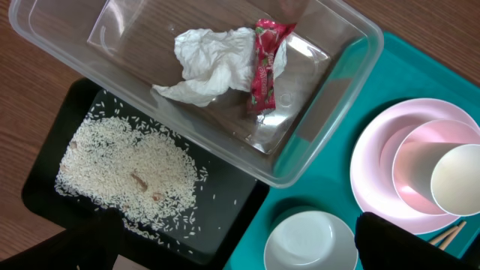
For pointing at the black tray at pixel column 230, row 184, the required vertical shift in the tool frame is down.
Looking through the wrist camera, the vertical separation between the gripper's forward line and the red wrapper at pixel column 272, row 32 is 55 mm up.
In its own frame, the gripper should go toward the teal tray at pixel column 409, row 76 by 229 mm to the right and 1 mm up.
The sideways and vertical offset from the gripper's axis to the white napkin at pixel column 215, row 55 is 30 mm to the left and 32 mm up.
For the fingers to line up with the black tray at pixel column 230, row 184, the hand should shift 15 mm to the left.
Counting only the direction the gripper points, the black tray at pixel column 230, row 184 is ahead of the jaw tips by 207 mm.
